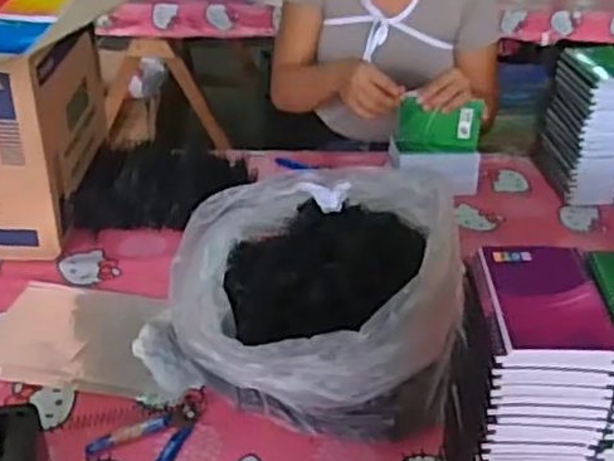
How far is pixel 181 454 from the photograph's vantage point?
0.805m

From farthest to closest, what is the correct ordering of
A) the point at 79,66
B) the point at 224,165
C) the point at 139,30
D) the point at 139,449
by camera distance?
the point at 139,30 > the point at 224,165 > the point at 79,66 > the point at 139,449

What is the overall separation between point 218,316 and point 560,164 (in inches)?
27.17

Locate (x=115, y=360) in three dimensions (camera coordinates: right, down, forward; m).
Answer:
(-0.231, 0.157, 0.957)

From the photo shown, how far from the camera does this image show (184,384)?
0.924 metres

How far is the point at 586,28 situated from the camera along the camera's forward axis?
2298 millimetres

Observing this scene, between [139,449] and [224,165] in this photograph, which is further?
[224,165]

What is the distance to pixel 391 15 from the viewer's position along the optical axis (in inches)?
56.53

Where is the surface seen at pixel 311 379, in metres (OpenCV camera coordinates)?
(0.005, 0.151, 0.794)

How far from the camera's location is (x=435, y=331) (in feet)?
2.725

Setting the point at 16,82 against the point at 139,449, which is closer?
the point at 139,449

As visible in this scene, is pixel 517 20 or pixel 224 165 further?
pixel 517 20

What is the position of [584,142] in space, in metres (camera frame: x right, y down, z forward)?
(0.435, -0.137, 1.213)

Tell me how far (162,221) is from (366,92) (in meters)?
0.372

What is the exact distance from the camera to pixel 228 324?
852 mm

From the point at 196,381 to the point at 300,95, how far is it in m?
0.660

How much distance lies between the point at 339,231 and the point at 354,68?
469 millimetres

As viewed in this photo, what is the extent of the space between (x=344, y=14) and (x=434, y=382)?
0.871 m

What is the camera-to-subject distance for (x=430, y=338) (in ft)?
2.723

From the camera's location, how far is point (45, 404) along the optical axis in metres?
0.866

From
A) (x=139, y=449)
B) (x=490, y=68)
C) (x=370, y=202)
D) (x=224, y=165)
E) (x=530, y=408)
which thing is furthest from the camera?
(x=490, y=68)

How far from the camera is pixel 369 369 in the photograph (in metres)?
0.752

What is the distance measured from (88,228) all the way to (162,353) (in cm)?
32.4
